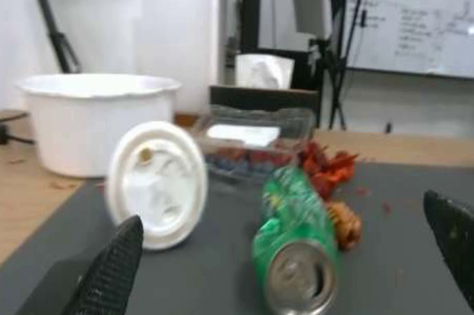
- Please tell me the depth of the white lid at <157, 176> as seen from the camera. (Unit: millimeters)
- 306 mm
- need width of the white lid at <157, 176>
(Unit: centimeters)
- 9.0 cm
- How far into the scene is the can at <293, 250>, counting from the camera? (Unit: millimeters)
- 239 mm
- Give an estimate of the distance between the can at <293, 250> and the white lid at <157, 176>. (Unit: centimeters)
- 14.0 cm
